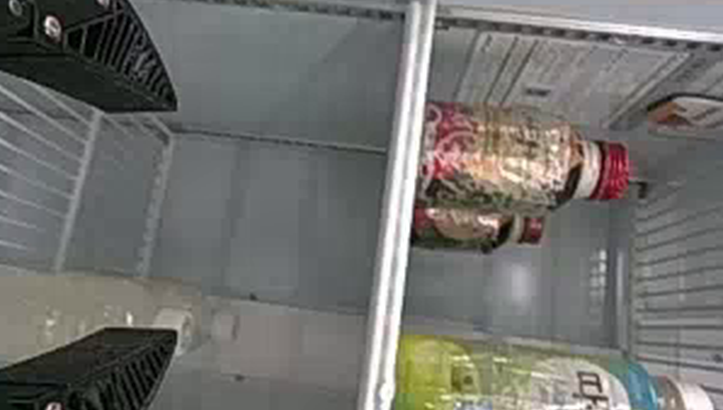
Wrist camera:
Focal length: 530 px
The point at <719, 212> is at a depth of 48.2 centimeters.
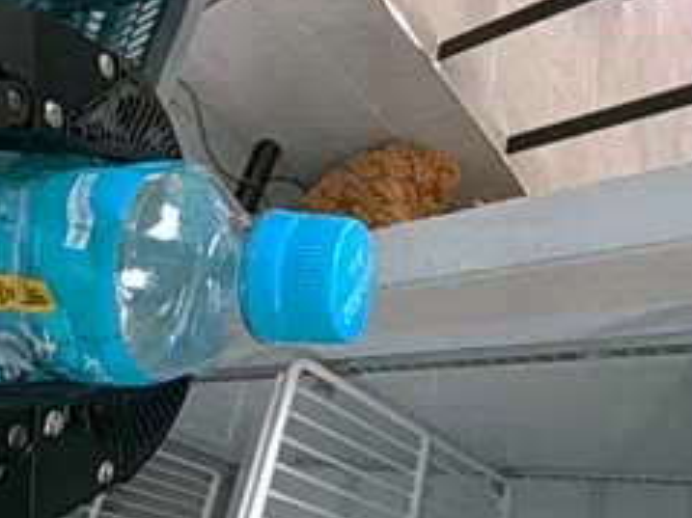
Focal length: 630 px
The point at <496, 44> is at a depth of 140.1 centimeters.
